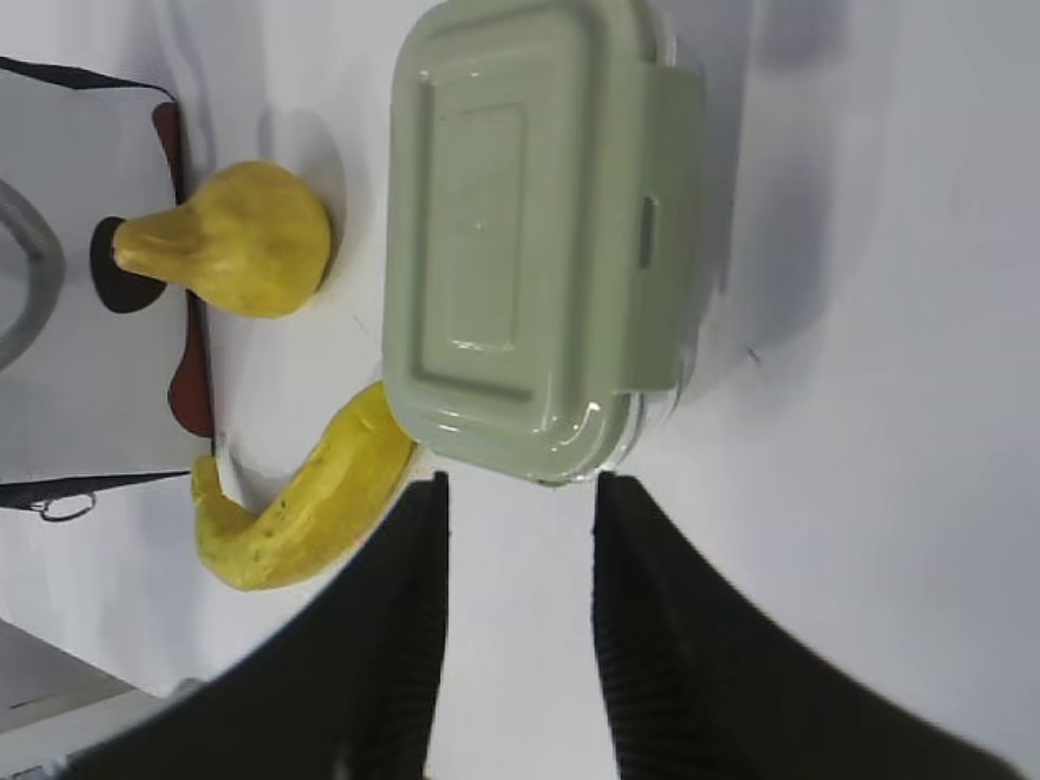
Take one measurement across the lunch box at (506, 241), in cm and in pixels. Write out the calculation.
Actual span ≈ 10.2 cm
Edge pixels: (388, 240), (705, 244)
Apparent span = √((705 - 388)² + (244 - 240)²) = 317 px
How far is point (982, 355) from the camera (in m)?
0.202
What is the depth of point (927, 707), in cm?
21.5
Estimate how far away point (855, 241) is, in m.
0.221
